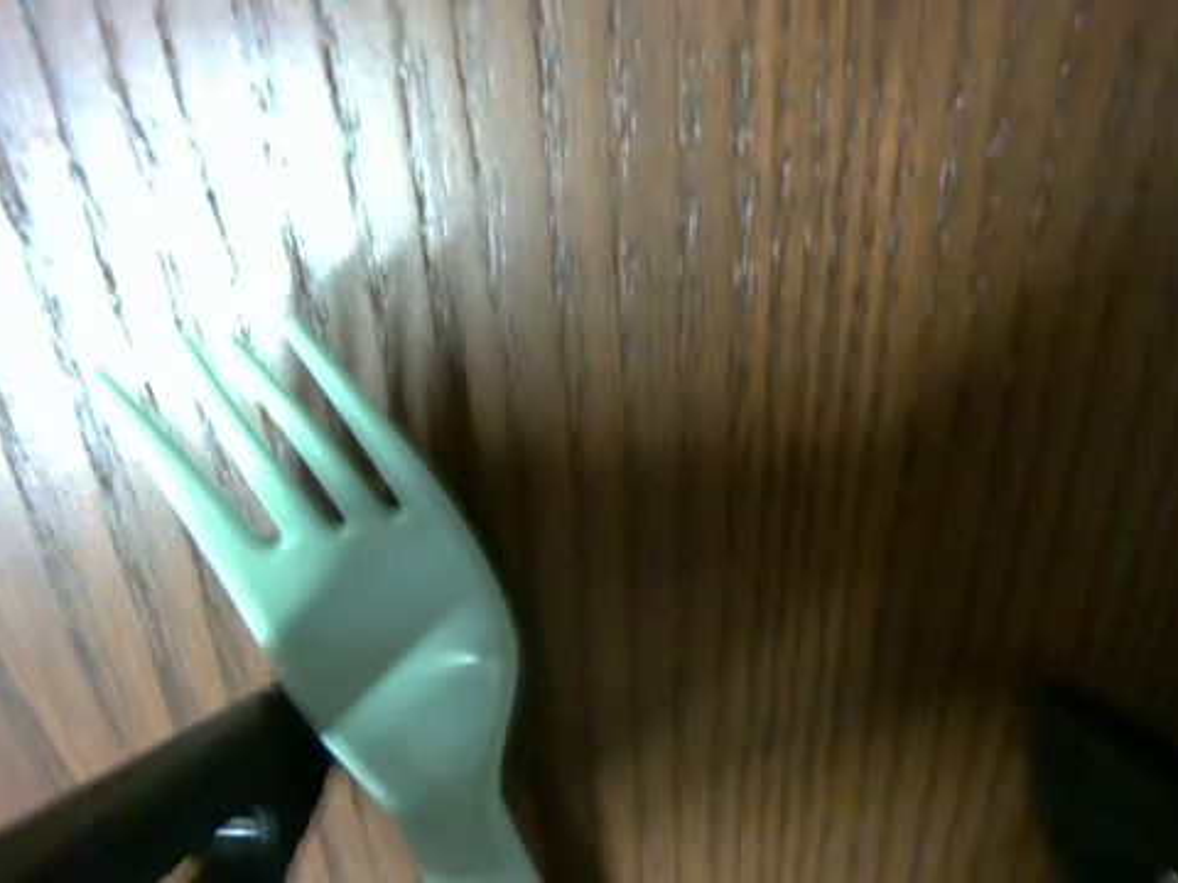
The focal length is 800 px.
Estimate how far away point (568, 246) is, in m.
0.069
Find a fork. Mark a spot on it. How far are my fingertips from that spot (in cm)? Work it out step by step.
Where the fingertips would meet: pixel (660, 725), depth: about 9.5 cm
Fork: pixel (364, 592), depth: about 8.0 cm
Forward = object depth - fingertip depth = 8.0 - 9.5 = -1.5 cm
Right of the fingertips: about -3.0 cm
Down from the fingertips: about -1.9 cm
Distance = sqrt(forward^2 + right^2 + down^2) = sqrt((-1.5)^2 + (-3.0)^2 + (-1.9)^2) = 3.9 cm
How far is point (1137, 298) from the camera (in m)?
0.071
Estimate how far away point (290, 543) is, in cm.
8.0
